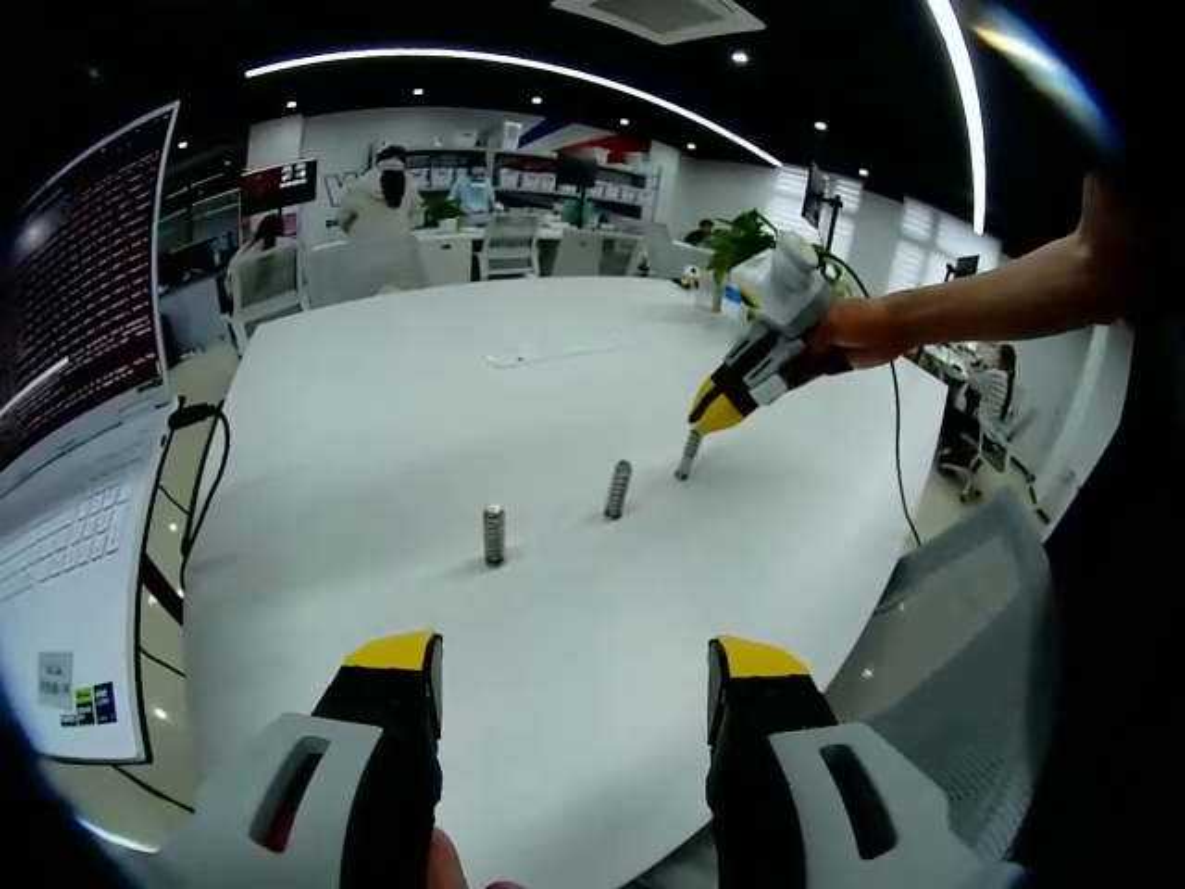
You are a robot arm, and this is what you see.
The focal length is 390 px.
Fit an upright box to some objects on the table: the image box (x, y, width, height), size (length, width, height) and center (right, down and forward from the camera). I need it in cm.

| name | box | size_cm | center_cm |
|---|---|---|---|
| metal spring | [483, 506, 22, 61] | [1.3, 0.9, 5.7] | [-7.2, 7.1, 27.4] |

